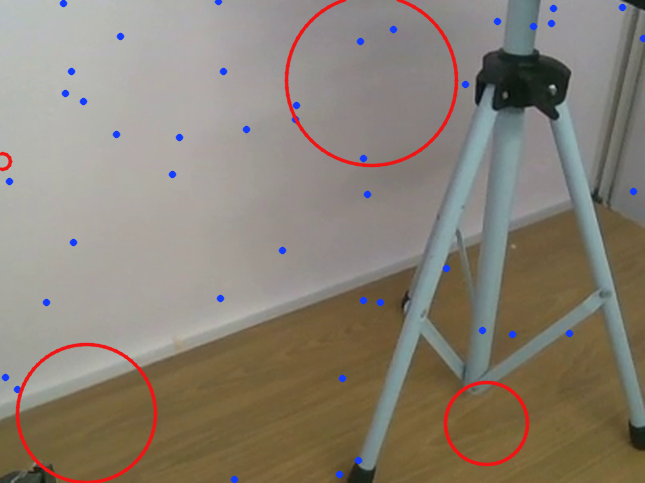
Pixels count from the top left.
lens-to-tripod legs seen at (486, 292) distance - 19.1 inches
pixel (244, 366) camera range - 23.9 inches
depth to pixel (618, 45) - 31.6 inches
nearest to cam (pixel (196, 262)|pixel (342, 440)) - pixel (342, 440)
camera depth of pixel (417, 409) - 21.6 inches
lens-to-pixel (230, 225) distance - 25.1 inches
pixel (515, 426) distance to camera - 20.8 inches
